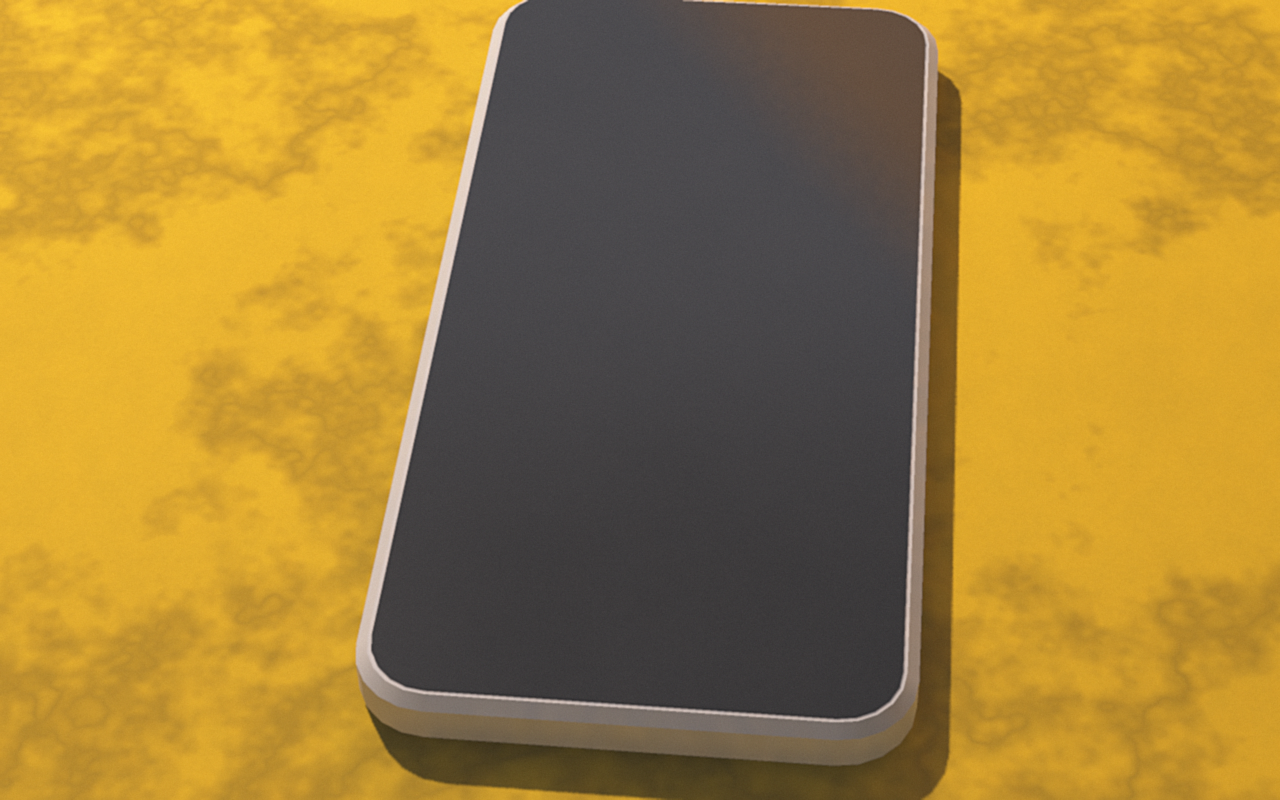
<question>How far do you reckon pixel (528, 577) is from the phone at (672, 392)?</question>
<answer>3.7 centimetres.</answer>
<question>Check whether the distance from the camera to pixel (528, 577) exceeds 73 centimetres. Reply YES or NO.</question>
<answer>NO.</answer>
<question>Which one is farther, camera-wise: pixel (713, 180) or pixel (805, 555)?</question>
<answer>Pixel (713, 180).</answer>
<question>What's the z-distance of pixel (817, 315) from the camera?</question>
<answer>36.0 centimetres.</answer>
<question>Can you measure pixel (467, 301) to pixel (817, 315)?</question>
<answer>4.8 centimetres.</answer>
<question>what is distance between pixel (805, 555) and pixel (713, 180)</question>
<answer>7.3 centimetres.</answer>
